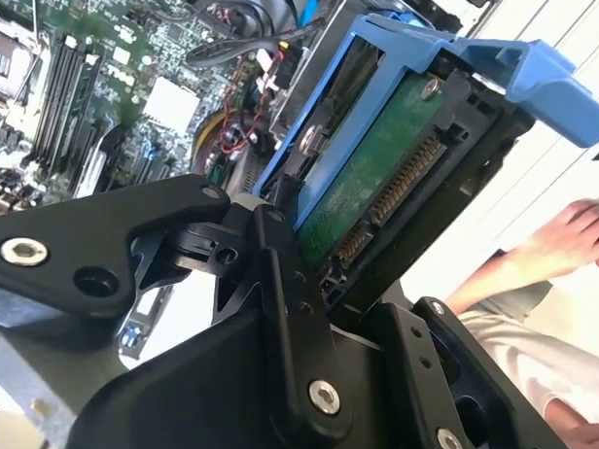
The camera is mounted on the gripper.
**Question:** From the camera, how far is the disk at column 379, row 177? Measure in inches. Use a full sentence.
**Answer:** The image puts the disk at column 379, row 177 at a depth of 4.0 inches.

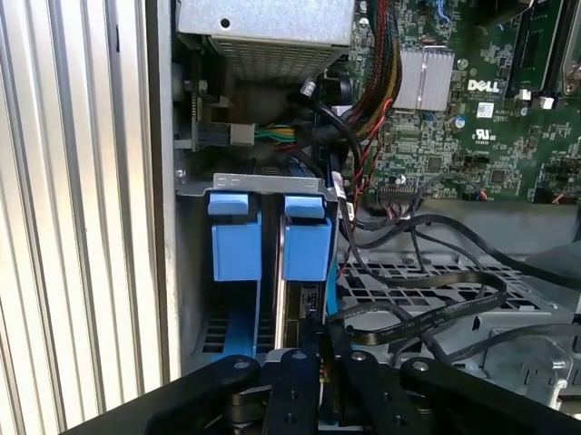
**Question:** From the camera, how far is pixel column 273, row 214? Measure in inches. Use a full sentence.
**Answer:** The image puts pixel column 273, row 214 at a depth of 6.8 inches.

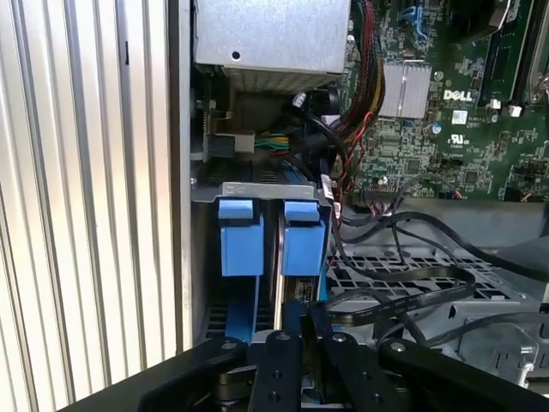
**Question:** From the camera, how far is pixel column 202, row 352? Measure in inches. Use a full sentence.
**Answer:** The image puts pixel column 202, row 352 at a depth of 3.9 inches.

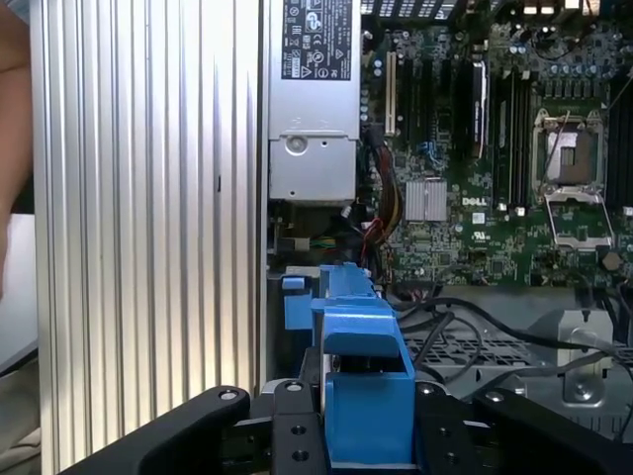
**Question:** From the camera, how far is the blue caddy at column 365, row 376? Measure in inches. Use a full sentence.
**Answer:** The image puts the blue caddy at column 365, row 376 at a depth of 3.9 inches.

